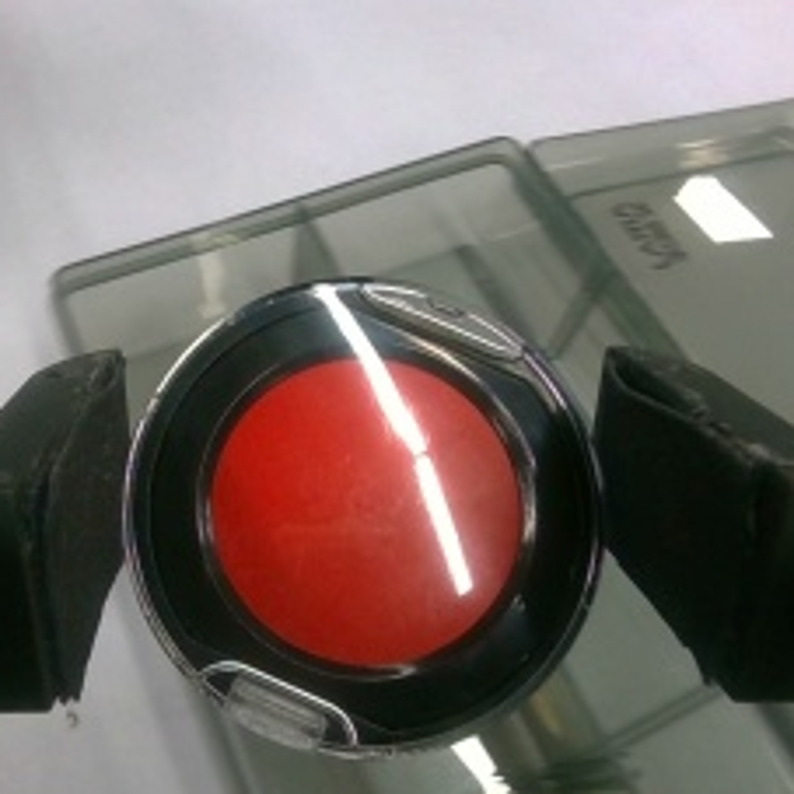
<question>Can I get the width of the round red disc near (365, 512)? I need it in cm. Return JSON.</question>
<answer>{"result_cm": 3.5}</answer>
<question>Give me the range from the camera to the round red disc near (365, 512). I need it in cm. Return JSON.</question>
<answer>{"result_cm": 8.6}</answer>
